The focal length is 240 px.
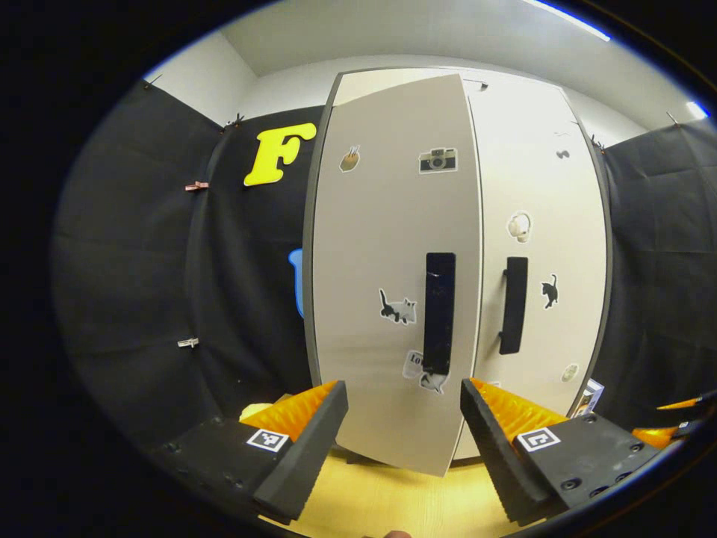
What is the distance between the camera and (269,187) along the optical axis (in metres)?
0.825

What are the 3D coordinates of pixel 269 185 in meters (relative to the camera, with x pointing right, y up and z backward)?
(-0.356, 0.356, -0.826)

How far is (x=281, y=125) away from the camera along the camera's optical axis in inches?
32.79

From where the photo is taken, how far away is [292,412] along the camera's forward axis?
101 mm

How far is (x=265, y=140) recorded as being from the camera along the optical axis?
835mm

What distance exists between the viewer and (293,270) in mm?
806

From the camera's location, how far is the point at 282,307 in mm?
816

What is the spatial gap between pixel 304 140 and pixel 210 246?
603 millimetres

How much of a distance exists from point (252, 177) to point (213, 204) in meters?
0.208

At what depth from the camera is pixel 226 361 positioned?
2.710 ft

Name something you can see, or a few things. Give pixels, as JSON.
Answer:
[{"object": "shoe cabinet", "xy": [459, 254]}]

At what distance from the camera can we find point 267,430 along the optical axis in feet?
0.261

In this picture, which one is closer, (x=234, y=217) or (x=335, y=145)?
(x=335, y=145)

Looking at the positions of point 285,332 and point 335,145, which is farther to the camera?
point 285,332

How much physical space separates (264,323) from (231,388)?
0.426 metres

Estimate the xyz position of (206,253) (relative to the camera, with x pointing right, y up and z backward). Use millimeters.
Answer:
(-629, 70, -831)

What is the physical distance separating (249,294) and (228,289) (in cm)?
10.5

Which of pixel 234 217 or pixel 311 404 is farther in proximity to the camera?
pixel 234 217
